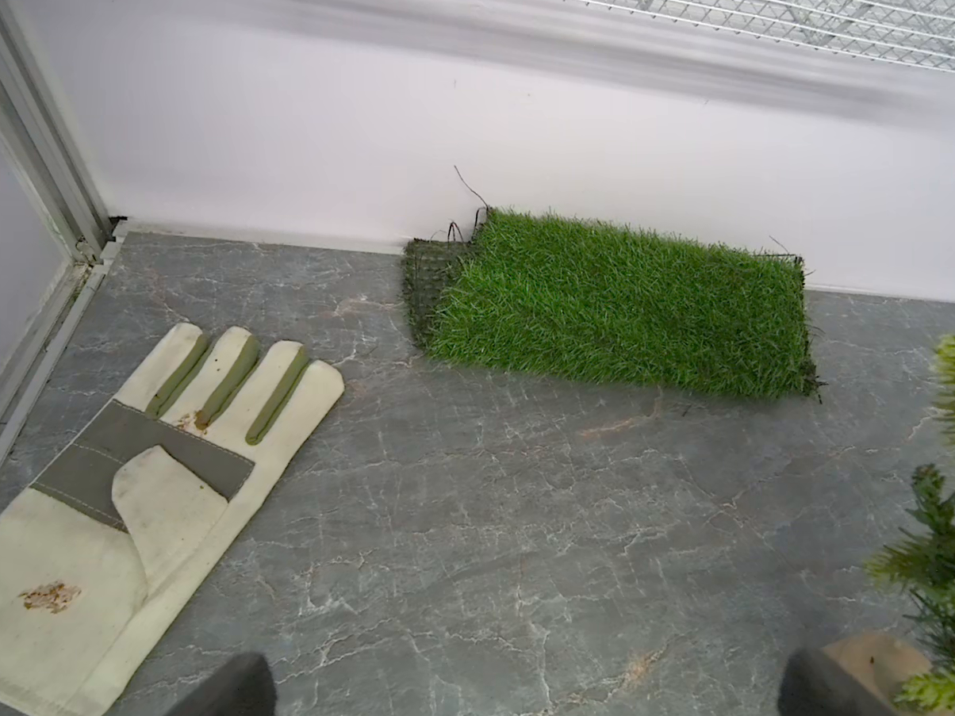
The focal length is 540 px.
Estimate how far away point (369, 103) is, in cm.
45.5
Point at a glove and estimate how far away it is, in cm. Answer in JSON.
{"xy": [118, 522], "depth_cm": 34.0}
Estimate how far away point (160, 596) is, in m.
0.319
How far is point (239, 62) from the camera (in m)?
0.425
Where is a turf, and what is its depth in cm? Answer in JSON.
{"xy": [622, 307], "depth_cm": 48.7}
